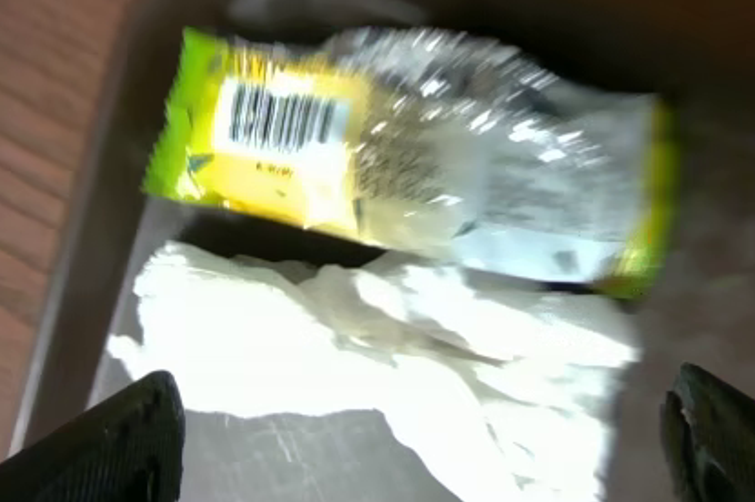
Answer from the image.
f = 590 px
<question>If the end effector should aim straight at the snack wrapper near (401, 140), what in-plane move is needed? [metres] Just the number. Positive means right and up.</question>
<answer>-0.003, 0.027</answer>
